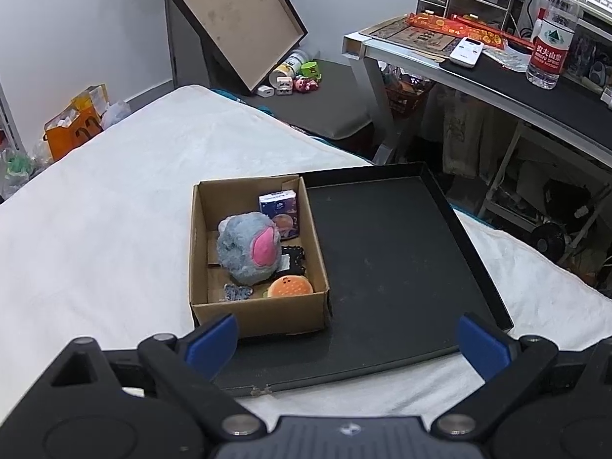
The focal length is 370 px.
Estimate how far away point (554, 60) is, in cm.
52.0
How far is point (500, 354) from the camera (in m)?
0.10
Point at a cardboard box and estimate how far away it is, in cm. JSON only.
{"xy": [217, 199], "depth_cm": 50.4}
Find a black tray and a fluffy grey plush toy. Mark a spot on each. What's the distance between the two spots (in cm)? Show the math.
Black tray: pixel (404, 266), depth: about 54.6 cm
Fluffy grey plush toy: pixel (247, 246), depth: about 43.5 cm
Gap across the image: about 20.7 cm
Depth gap = 54.6 - 43.5 = 11.1 cm
Total distance = sqrt(gap across the image^2 + depth gap^2) = sqrt(20.7^2 + 11.1^2) = 23.5 cm
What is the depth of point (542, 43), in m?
0.52
